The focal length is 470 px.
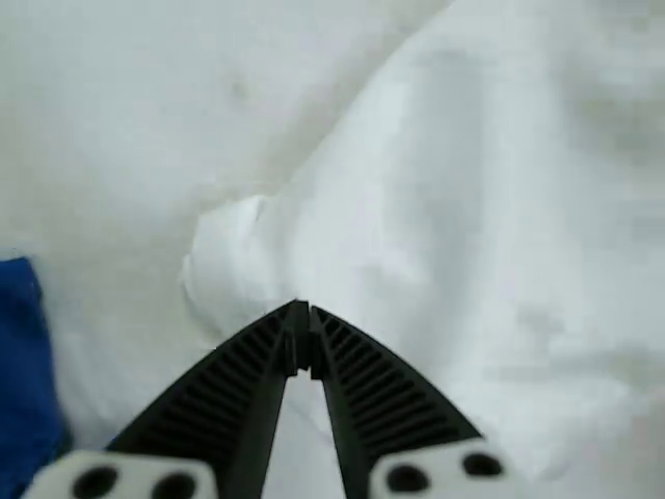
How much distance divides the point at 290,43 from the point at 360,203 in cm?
5.5

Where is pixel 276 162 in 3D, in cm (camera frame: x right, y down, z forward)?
(-1.8, -2.9, 15.7)

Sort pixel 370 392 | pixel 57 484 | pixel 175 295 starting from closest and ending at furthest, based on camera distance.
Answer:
pixel 57 484 < pixel 370 392 < pixel 175 295

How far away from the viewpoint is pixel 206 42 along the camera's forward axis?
15.1cm

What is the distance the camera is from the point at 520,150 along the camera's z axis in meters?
0.152

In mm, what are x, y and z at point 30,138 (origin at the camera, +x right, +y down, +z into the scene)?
(-104, -38, 162)

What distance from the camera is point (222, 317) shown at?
0.172 meters

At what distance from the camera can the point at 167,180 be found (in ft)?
0.531

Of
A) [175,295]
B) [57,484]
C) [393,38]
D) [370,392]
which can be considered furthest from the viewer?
[175,295]

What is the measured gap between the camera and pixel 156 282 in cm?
17.1

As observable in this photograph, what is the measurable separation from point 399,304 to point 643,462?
0.114m

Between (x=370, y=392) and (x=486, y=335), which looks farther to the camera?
(x=486, y=335)

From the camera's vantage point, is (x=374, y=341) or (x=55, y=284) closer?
(x=374, y=341)

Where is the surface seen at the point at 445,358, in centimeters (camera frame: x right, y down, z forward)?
(4.1, 3.9, 17.0)

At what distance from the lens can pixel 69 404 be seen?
187mm

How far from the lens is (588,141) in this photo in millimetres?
150

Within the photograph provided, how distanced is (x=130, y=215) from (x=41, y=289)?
0.151 ft

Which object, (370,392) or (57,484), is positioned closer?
(57,484)

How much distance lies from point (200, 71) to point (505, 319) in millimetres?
133

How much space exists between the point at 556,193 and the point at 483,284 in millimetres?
38

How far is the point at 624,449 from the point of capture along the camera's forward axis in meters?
0.176

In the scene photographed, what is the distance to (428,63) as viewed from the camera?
0.482 ft
